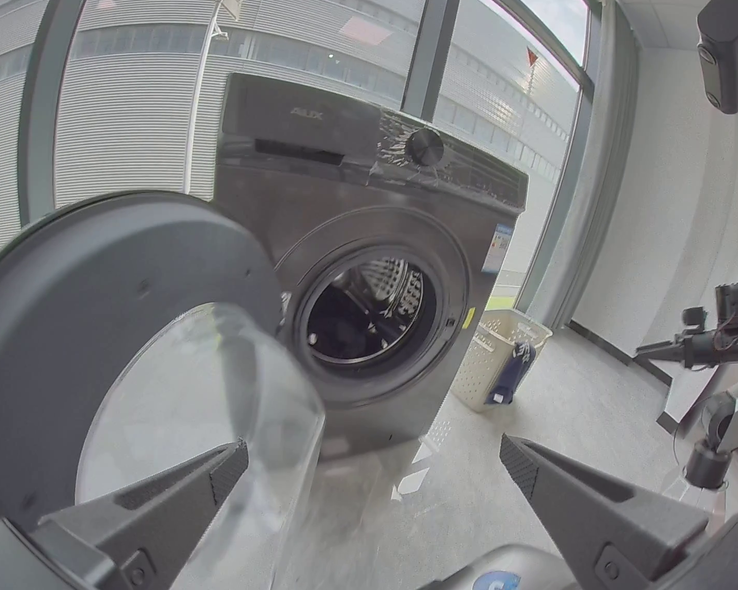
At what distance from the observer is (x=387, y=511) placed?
22.59 inches

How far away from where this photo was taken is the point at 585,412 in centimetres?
108.4

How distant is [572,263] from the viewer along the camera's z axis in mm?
1725

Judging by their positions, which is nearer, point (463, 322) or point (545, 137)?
point (463, 322)

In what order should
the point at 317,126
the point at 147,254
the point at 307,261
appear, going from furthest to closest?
the point at 307,261, the point at 317,126, the point at 147,254

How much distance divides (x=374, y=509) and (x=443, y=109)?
158.9 centimetres

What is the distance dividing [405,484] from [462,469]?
210mm

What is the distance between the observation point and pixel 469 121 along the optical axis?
120.5 centimetres

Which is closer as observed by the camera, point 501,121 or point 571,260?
point 501,121

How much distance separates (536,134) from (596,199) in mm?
677

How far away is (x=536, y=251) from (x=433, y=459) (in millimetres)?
1906

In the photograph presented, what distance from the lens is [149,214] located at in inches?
4.73

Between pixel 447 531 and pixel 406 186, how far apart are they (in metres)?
0.814

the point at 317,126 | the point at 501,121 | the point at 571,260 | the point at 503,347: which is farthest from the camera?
the point at 571,260

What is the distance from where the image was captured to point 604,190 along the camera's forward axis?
1.553 meters

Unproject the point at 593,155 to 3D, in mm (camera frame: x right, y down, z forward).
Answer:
(1565, -997, 1414)

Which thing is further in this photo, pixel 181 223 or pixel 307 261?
pixel 307 261

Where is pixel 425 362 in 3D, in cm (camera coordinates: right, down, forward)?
(13.9, 16.4, 63.8)

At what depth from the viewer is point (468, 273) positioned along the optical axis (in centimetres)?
55.7

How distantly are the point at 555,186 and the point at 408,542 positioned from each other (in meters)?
2.334

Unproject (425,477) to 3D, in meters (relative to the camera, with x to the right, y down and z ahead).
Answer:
(0.172, 0.546, 0.694)

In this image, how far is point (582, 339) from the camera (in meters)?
2.038

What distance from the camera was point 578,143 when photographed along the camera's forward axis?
1533 mm
